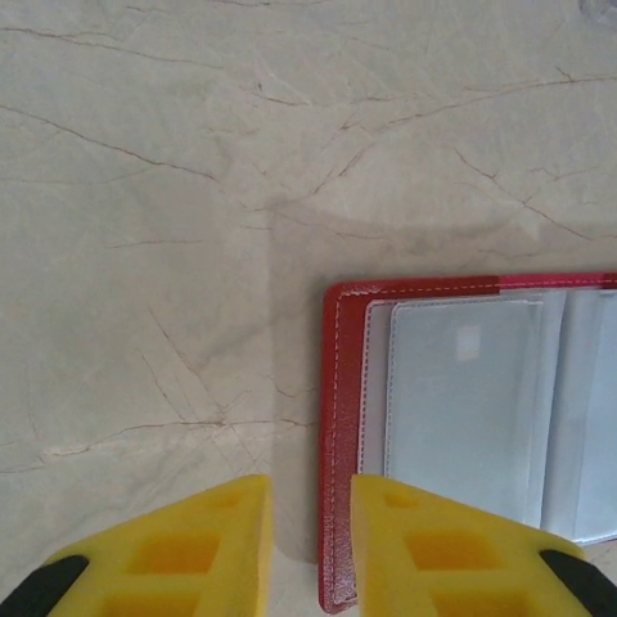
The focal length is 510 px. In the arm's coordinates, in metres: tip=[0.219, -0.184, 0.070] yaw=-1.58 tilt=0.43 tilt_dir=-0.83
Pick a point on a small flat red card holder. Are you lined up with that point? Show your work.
Small flat red card holder: at (338, 437)
Where the gripper would land: (248, 403)
Gap right in the image ≈ 0.024 m
Gap up in the image ≈ -0.011 m
Image right, in the arm's axes = (cos(yaw), sin(yaw)) = (cos(-1.58), sin(-1.58)) = (-0.009, -1.000)
Image up, in the arm's axes = (-sin(yaw), cos(yaw)) = (1.000, -0.009)
Move = gap right * image right + gap up * image up = 0.024 * (-0.009, -1.000) + (-0.011) * (1.000, -0.009) = (-0.011, -0.024) m
Goal = tip + move = (0.219, -0.184) + (-0.011, -0.024) = (0.208, -0.208) m
Length of the move = sqrt((-0.011)^2 + (-0.024)^2) = 0.026 m
Lined up (within 0.02 m)? 0.026 >= 0.02, so no
